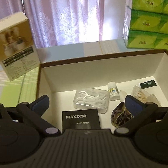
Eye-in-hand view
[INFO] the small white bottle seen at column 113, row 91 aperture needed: 3cm
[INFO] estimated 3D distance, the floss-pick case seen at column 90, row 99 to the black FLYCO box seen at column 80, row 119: 7cm
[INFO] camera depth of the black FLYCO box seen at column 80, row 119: 24cm
